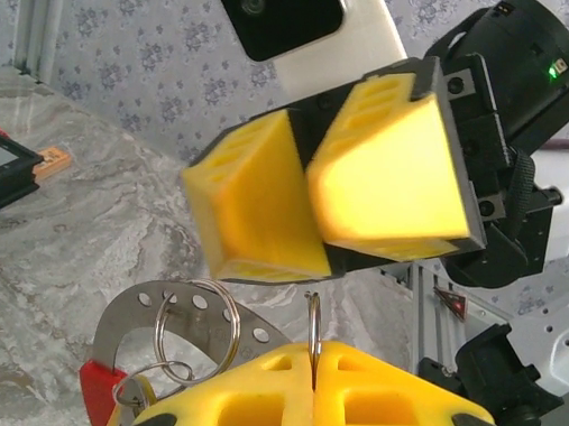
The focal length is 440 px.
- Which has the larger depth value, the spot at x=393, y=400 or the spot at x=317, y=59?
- the spot at x=317, y=59
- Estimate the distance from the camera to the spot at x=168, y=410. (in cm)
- about 6.7cm
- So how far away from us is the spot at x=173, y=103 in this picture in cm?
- about 73.9cm
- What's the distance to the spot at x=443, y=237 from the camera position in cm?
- about 9.5cm
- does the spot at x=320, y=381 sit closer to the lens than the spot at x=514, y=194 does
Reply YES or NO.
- YES
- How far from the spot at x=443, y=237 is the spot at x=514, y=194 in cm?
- about 16.1cm
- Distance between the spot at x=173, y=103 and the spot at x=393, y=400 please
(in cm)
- about 73.1cm
